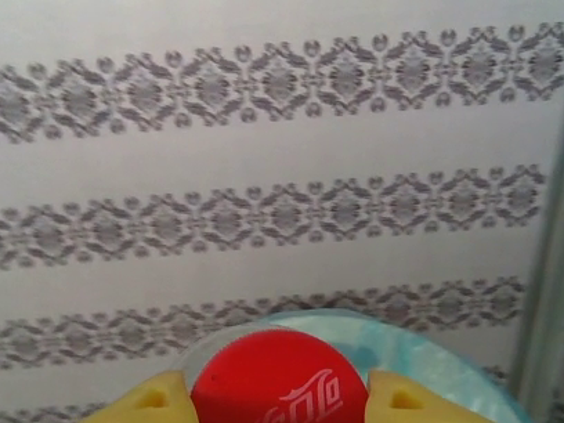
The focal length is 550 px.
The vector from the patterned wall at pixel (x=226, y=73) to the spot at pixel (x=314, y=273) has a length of 23.1 centimetres.
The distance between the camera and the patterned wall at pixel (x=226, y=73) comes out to 47.4 centimetres.
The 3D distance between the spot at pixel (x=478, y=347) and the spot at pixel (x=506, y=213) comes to 17.9 centimetres.
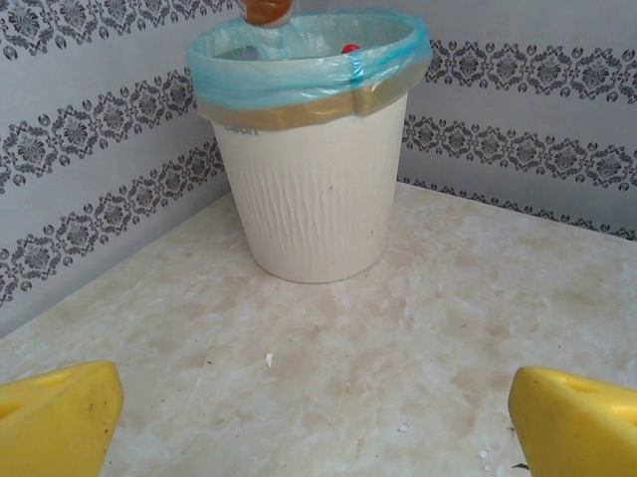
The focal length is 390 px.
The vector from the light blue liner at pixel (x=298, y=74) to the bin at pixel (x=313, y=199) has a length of 14.2 centimetres.
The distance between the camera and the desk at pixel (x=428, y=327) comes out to 47.3 centimetres.
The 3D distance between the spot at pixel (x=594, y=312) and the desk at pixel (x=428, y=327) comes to 20.3 centimetres.
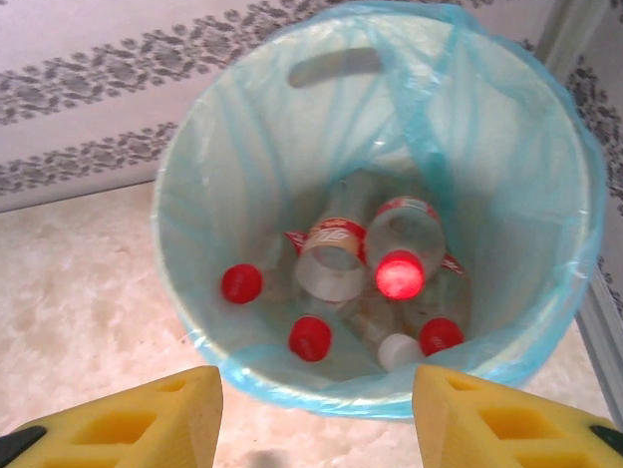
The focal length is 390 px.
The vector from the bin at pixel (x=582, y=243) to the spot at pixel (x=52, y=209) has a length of 74.2 centimetres.
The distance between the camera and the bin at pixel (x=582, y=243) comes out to 19.3 centimetres.
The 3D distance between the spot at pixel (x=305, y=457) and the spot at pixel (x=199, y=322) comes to 31.5 centimetres.
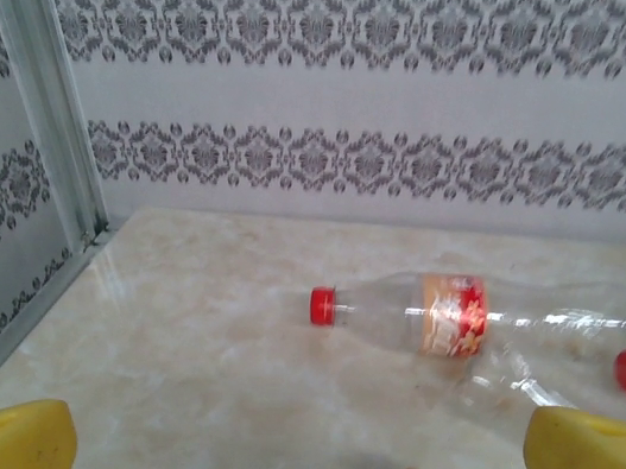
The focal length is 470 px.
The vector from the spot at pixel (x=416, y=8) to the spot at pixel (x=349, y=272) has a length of 24.6 centimetres.
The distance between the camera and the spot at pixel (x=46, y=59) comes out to 46.2 centimetres.
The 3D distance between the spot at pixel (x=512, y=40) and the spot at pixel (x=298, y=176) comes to 24.1 centimetres.
